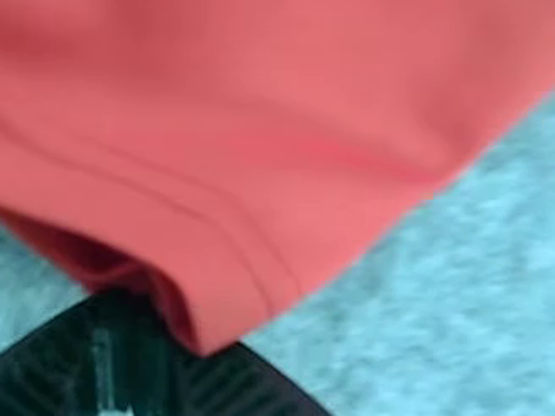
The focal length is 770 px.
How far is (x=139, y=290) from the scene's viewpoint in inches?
4.81

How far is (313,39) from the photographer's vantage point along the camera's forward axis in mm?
117

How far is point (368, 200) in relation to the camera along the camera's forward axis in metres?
0.121

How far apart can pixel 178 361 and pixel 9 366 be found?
0.024 meters

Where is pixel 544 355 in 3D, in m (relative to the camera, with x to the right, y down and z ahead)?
(0.047, 0.026, 0.143)

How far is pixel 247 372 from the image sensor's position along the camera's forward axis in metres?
0.108

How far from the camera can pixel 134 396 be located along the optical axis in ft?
0.386

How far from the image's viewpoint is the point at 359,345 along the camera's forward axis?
0.458 ft

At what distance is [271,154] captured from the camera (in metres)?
0.118

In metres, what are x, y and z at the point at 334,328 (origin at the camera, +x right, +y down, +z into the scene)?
(0.010, 0.021, 0.139)

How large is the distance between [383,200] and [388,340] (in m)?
0.031

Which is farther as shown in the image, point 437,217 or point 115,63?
point 437,217

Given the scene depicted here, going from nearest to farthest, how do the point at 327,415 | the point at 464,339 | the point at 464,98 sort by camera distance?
the point at 327,415 → the point at 464,98 → the point at 464,339

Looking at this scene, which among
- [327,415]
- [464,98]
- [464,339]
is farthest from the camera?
[464,339]

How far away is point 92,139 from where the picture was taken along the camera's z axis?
0.379 ft

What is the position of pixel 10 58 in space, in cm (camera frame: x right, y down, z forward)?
(-4.0, -2.3, 11.2)

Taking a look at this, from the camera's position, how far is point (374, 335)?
14.0 centimetres

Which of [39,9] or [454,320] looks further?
[454,320]

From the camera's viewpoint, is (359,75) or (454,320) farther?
(454,320)

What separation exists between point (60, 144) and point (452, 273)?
0.071 meters

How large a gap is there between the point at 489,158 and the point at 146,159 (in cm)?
6.0

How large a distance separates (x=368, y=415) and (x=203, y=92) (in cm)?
6.6
